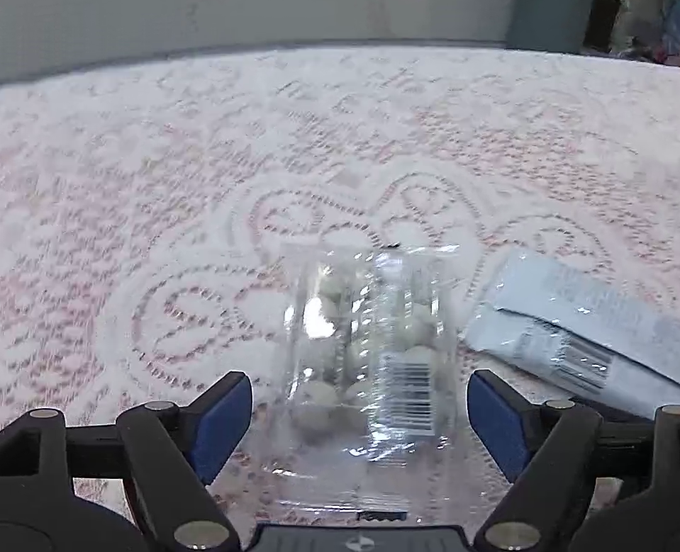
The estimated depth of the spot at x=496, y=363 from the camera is 7.2 inches.
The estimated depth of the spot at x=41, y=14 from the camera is 47.2 inches.
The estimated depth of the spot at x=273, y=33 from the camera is 56.7 inches.
